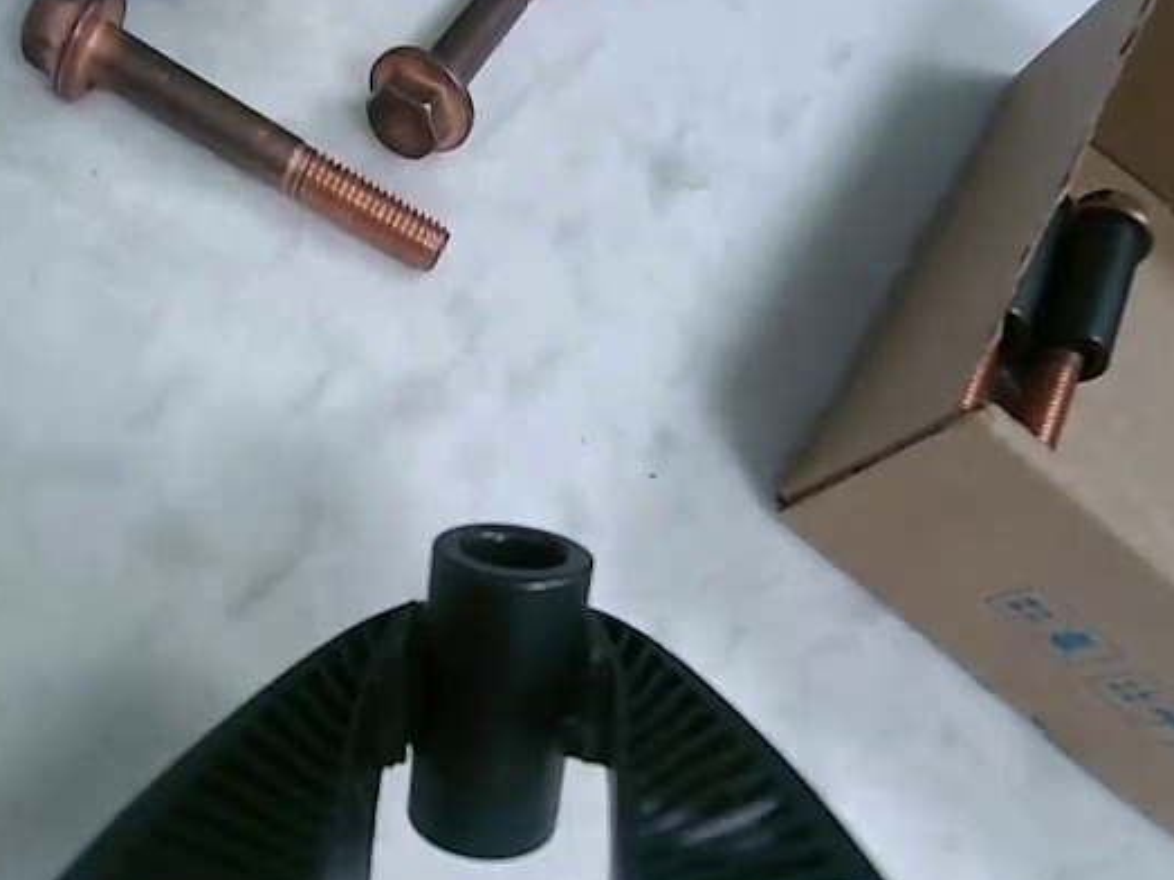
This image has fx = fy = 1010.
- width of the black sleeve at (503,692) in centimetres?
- 2.1 cm
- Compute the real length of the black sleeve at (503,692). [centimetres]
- 4.0 cm
